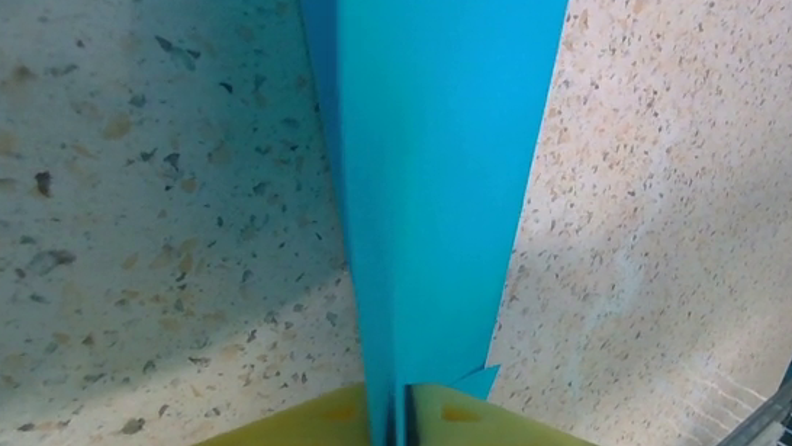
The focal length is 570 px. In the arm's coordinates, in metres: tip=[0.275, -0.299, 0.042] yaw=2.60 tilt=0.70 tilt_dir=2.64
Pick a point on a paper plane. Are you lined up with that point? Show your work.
Paper plane: pixel (427, 100)
Where the gripper would land, going straight down: (297, 317)
Gap right in the picture ≈ 0.030 m
Gap up in the picture ≈ 0.041 m
Picture right, in the arm's axes = (cos(yaw), sin(yaw)) = (cos(2.60), sin(2.60)) = (-0.857, 0.516)
Picture up, in the arm's axes = (-sin(yaw), cos(yaw)) = (-0.516, -0.857)
Move = gap right · picture right + gap up · picture up = 0.030 · (-0.857, 0.516) + 0.041 · (-0.516, -0.857) = (-0.047, -0.020) m
New position = tip + move = (0.275, -0.299) + (-0.047, -0.020) = (0.228, -0.319) m
Distance to move = √((-0.047)² + (-0.020)²) = 0.051 m
Lined up (within 0.02 m)? 0.051 ≥ 0.02, so no
